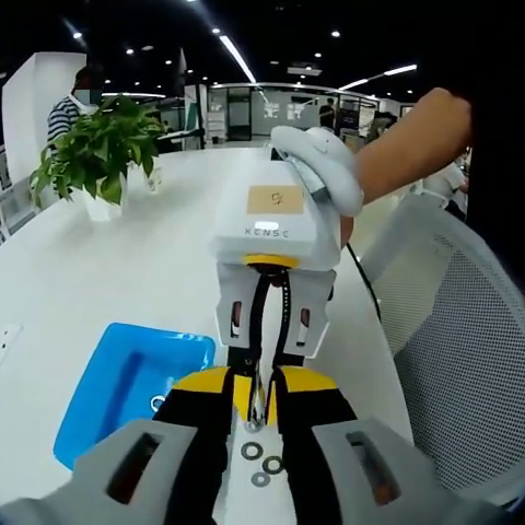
Is the horizontal gap from the blue tray seen at <137, 361> to the left edge bigger than half the image width? no
Suppose a tracker confused the two and placed the potted plant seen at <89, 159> at the washer seen at <246, 445>'s location. In the image, is its error toward the right or left? right
Considering only the potted plant and the washer seen at <246, 445>, is the washer seen at <246, 445> in the background or the foreground? the foreground
To put a marker next to the washer seen at <246, 445> on the side farthest from the potted plant, should it go on the left or right of the washer seen at <246, 445> in the photo? right
If the camera had to face the blue tray seen at <137, 361> squarely, which way would it rotate, right or left? left
